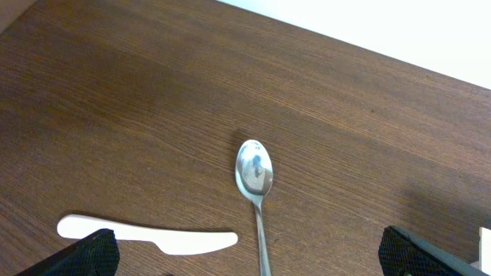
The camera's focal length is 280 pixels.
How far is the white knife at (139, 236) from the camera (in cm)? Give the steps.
Physical size ≈ 17.1 cm
Edge pixels: (58, 227), (229, 246)
Size in pixels = √((229 - 58)² + (246 - 227)²) = 172 px
Depth = focal length × physical size / size in pixels = 280 × 17.1 / 172 = 27.8 cm
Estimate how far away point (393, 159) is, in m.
0.332
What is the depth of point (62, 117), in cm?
33.2
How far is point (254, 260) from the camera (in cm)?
27.4
